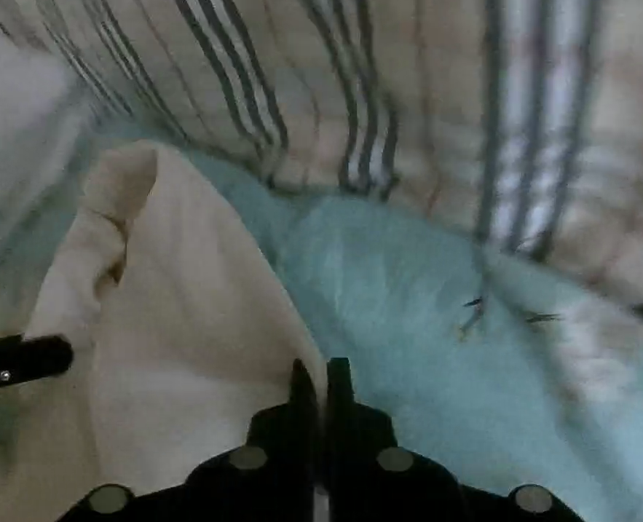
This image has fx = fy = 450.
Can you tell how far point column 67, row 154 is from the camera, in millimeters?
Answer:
345
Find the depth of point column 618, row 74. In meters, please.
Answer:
0.111
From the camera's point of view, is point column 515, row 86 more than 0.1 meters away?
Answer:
Yes.
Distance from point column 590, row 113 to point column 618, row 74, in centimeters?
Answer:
1.9
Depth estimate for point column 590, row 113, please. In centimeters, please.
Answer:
12.8
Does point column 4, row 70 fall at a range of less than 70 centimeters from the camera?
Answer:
Yes.
